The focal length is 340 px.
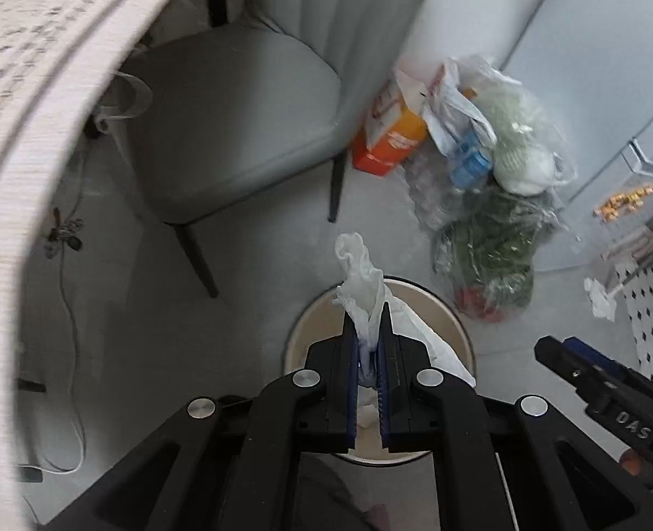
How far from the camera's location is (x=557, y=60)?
0.575 m

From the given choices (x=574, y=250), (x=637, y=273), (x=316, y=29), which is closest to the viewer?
(x=316, y=29)

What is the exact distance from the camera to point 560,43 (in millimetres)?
547

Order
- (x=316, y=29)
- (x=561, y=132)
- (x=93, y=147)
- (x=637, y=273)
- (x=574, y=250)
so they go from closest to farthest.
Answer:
(x=316, y=29)
(x=561, y=132)
(x=574, y=250)
(x=93, y=147)
(x=637, y=273)

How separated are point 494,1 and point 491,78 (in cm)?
26.2

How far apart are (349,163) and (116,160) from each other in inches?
30.58

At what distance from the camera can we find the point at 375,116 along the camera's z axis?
90.8 cm

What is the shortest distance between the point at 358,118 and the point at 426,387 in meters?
0.501

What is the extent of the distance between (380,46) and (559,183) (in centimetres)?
50.0

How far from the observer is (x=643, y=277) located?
1.041 m

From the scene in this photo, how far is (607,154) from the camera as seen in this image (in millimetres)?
507

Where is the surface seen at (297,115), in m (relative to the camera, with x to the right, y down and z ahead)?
(-0.050, -0.237, 0.499)

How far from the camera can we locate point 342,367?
8.6 cm

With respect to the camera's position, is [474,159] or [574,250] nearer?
[474,159]

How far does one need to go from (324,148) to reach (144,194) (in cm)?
28.6

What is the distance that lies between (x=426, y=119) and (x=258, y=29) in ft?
1.574

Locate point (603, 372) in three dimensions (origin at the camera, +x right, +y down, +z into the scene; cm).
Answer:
(15.2, 6.7, 13.6)

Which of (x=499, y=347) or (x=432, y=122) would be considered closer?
(x=432, y=122)

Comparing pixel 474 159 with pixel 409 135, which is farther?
pixel 409 135

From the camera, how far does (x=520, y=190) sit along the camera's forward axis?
0.641 metres

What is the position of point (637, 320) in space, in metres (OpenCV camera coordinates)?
(1.305, 0.291, 0.967)

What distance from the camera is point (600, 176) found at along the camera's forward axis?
1.767ft

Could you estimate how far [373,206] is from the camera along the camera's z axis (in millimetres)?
979
